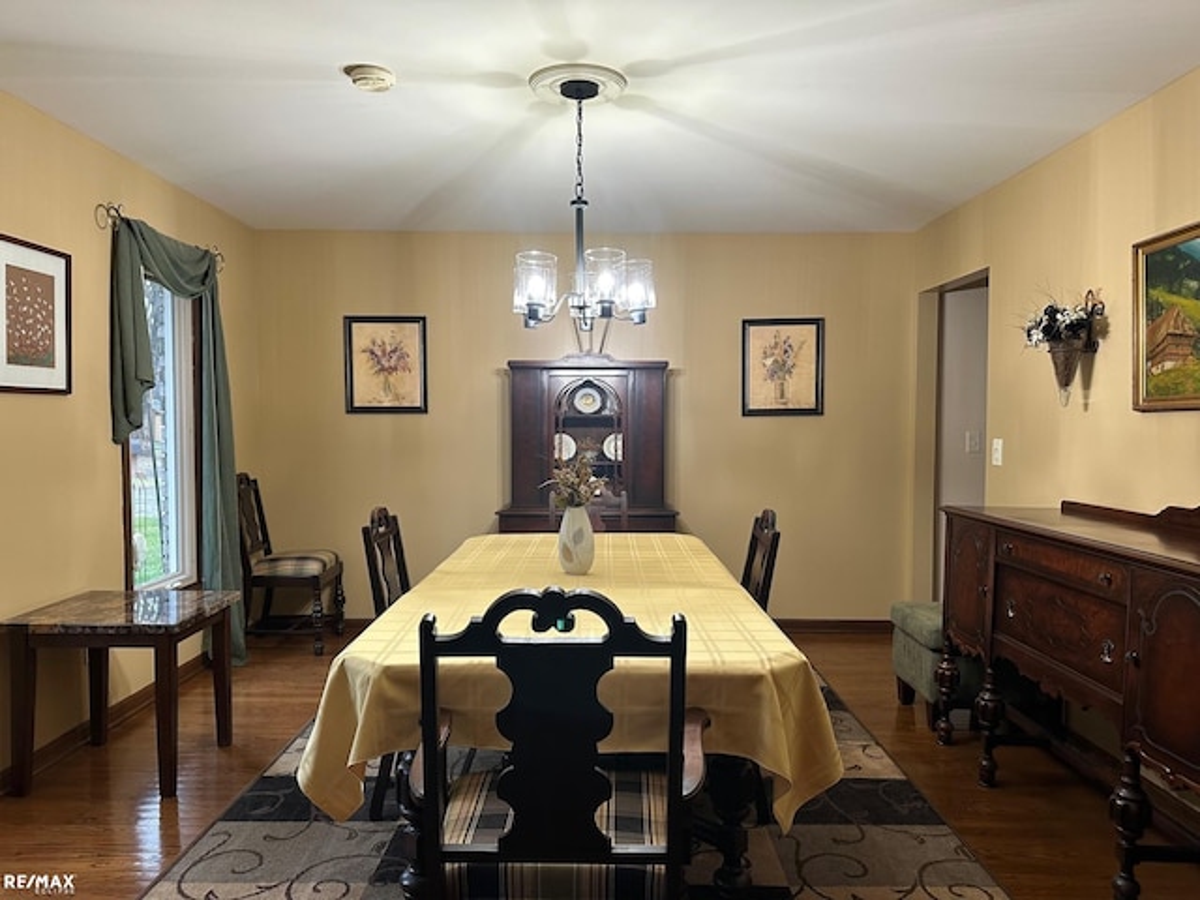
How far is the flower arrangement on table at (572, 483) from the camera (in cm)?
285.5
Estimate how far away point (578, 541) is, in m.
2.910
